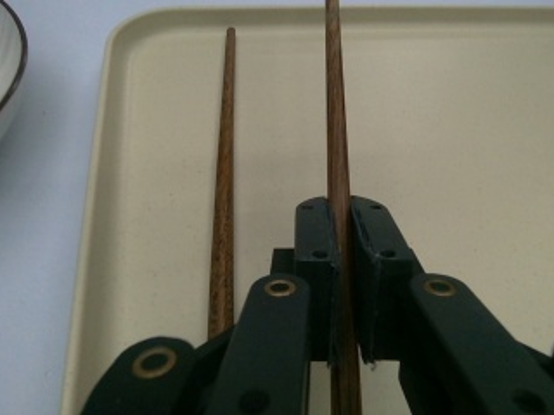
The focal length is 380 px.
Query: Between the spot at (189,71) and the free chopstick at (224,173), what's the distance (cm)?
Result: 7.2 cm
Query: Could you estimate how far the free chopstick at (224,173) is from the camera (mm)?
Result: 150 mm
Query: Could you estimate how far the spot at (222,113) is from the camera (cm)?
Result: 17.3 cm
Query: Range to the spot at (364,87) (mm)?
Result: 194 mm
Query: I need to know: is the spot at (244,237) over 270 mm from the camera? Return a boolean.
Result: False
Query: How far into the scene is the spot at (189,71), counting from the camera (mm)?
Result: 191 mm
